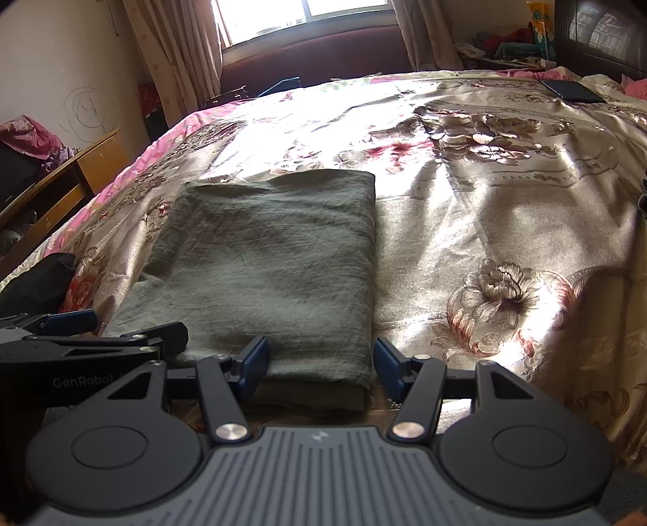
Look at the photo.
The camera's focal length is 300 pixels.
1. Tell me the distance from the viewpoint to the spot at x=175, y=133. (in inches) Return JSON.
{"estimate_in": 40.0}
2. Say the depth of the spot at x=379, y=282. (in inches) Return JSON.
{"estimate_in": 8.1}
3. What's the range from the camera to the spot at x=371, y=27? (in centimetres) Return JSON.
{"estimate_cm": 159.3}
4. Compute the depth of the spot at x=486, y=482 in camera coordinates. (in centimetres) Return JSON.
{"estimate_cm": 3.8}
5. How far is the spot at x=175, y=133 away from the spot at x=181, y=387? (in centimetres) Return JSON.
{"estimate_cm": 122.6}
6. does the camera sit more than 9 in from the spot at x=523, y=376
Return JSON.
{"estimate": false}
